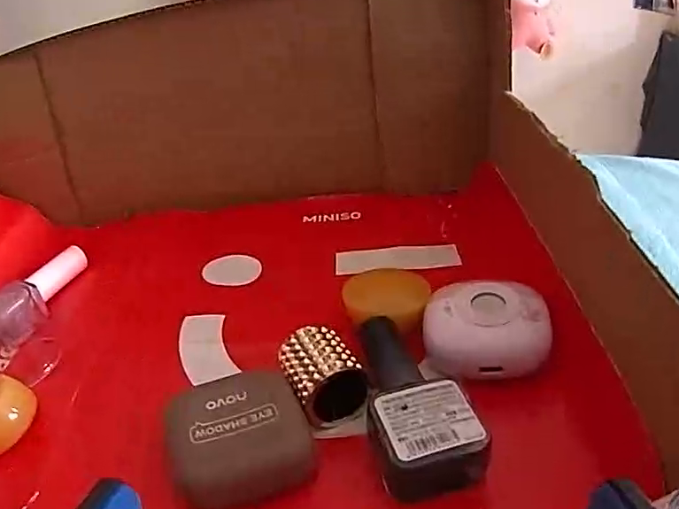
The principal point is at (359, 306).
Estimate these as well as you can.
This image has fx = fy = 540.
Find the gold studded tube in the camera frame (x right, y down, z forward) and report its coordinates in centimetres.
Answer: (-1.3, 1.6, 18.1)
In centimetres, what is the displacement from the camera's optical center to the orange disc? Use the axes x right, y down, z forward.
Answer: (1.0, -1.2, 22.7)
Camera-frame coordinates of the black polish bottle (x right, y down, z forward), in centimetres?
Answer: (1.9, 3.0, 16.6)
